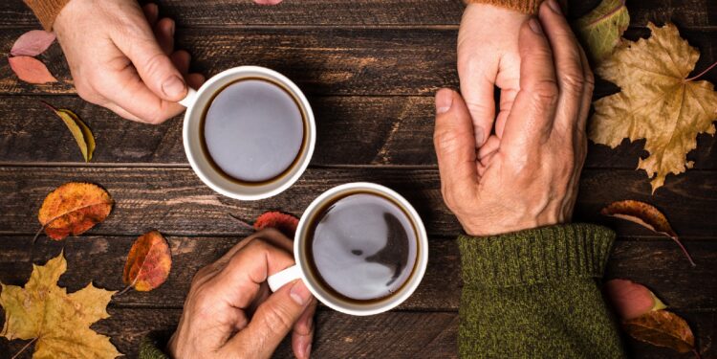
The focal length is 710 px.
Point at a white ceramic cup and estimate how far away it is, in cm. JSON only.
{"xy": [331, 297], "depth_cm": 44.8}
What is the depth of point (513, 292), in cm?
45.1
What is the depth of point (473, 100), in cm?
47.7
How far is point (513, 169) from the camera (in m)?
0.44
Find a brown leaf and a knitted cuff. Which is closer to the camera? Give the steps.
Brown leaf: pixel (644, 219), depth ≈ 52.8 cm
Knitted cuff: pixel (536, 256), depth ≈ 45.0 cm
Comparison: 45.0 < 52.8
Closer: knitted cuff
